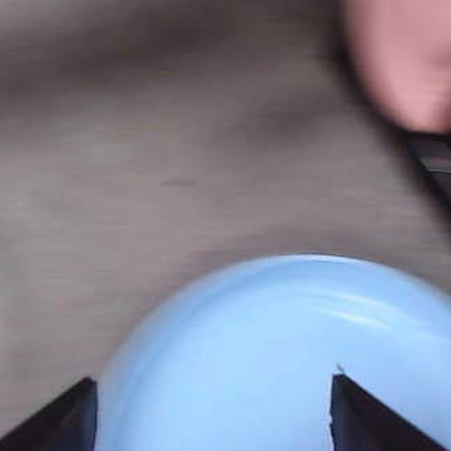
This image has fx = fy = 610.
Gripper pointing at the blue plate at [311, 336] with under 4.2 cm of offset from its axis? Return a boolean.

False

Find the depth of the blue plate at [311, 336].

30.8 cm

